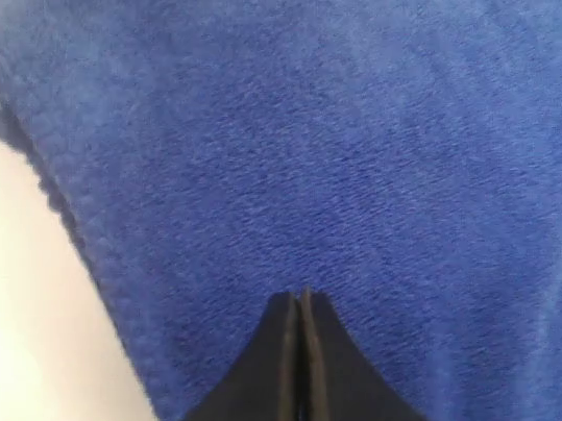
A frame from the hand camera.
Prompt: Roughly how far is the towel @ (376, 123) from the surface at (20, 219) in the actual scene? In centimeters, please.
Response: Approximately 10.0 centimeters.

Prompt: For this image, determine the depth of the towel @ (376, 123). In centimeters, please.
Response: Looks like 15.0 centimeters.

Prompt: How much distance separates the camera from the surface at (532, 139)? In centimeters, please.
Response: Depth: 16.1 centimeters.

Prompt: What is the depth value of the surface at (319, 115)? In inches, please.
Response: 5.7 inches from the camera.

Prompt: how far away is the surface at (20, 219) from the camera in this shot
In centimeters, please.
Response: Roughly 13.5 centimeters.

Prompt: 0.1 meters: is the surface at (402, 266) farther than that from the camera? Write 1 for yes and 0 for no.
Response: 1

